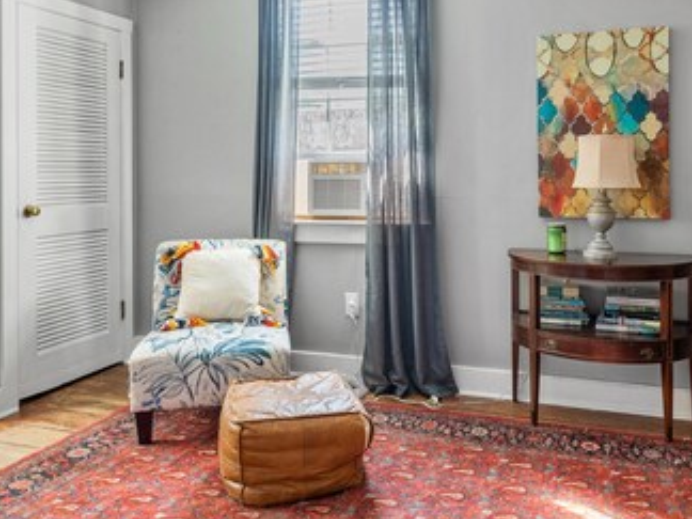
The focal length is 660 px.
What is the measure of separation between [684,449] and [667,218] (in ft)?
3.29

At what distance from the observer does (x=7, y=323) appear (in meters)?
3.38

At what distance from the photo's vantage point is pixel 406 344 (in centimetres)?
341

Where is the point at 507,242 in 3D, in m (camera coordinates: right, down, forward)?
(0.81, -0.09, 3.25)

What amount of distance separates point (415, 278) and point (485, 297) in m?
0.37

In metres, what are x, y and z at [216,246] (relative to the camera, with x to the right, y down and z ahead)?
(-0.63, -0.07, 3.37)

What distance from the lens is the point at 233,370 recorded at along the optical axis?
2.81 metres

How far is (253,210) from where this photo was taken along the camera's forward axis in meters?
3.75

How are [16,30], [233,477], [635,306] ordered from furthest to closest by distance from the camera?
[16,30]
[635,306]
[233,477]

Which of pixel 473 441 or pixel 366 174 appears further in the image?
pixel 366 174

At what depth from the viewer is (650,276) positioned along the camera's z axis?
2.55 metres

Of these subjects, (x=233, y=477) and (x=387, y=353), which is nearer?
(x=233, y=477)

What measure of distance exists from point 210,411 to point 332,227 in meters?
1.11

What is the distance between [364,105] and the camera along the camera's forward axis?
3548 millimetres

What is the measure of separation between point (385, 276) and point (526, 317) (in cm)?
76

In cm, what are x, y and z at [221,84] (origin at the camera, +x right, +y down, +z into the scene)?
(-72, -102, 385)

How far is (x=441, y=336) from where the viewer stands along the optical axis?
3.35 metres

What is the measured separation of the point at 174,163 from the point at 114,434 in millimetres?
1665

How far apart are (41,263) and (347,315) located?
1.59 meters

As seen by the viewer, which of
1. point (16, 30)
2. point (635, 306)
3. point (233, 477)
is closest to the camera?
point (233, 477)

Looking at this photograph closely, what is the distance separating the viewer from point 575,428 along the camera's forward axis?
2.87 metres

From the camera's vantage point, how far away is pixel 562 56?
9.92ft
